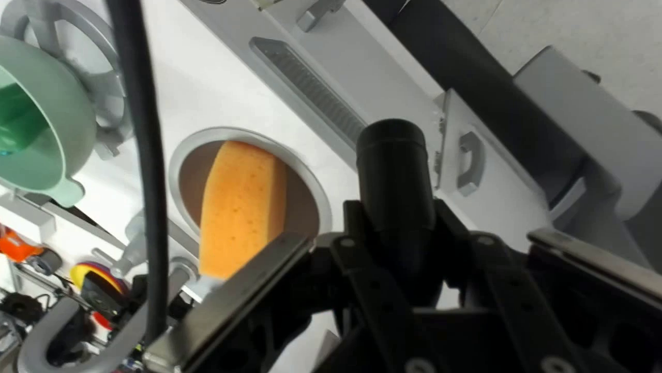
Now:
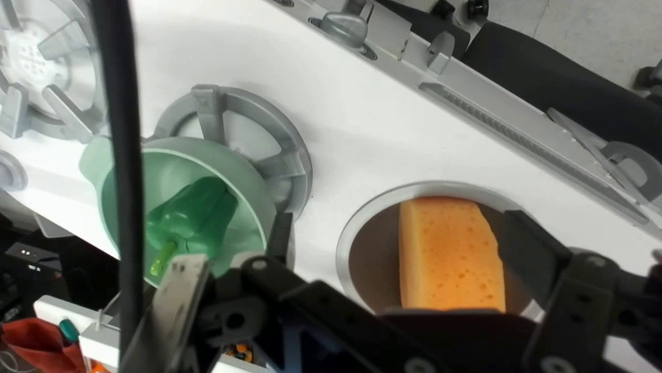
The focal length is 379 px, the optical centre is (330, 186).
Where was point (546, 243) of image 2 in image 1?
on the gripper
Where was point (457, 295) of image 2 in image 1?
[232, 225]
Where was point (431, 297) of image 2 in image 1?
[210, 223]
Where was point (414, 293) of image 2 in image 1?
[202, 217]
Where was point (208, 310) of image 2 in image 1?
on the gripper
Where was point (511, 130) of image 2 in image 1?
[332, 100]
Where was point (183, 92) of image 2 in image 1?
out of view
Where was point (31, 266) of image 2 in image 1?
out of view
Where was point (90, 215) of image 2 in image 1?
out of view
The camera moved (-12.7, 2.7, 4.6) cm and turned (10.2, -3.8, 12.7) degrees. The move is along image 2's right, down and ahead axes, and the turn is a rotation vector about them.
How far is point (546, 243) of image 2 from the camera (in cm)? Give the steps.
Match in image 1: it moves with the camera, so can't triangulate
Depth: about 12.9 cm
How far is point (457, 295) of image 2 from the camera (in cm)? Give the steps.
Match in image 1: (232, 225)
Lens distortion: small
With the camera's turn undone = (232, 225) rotated by (-10.2, 3.8, -12.7) degrees = (274, 312)
Shift in x = 274 - 457 = -183 px
Pixels from centre = 274 - 330 = -56 px
Depth = (focal length * move right - pixels from centre * move ahead) / shift = (379 * (-12.7) - (-56) * 4.6) / (-183) = (-4813.3 - (-257.6)) / (-183) = -4555.7 / (-183) = 24.9 cm
